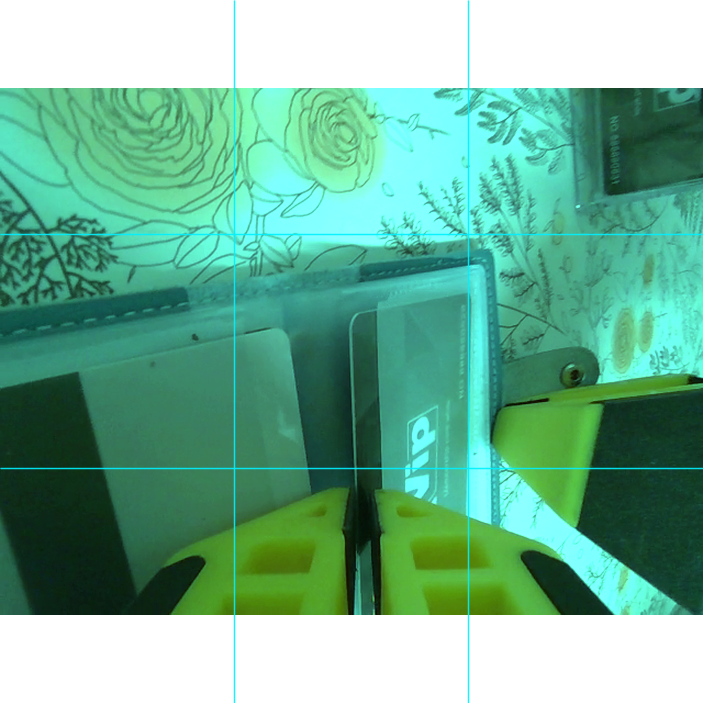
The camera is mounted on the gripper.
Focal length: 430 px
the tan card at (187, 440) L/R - Left
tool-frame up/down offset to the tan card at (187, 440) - Up 25 mm
